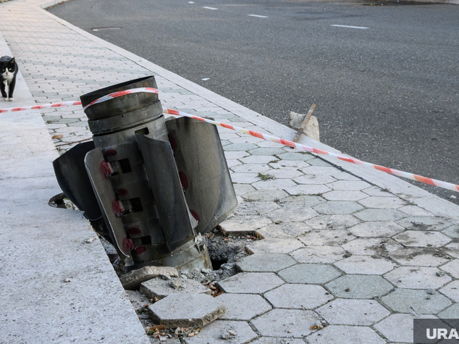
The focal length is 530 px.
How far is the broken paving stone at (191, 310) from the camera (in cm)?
247.3
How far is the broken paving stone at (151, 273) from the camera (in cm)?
279.5
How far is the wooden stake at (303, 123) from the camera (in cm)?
530.1
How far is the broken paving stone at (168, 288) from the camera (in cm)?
274.6
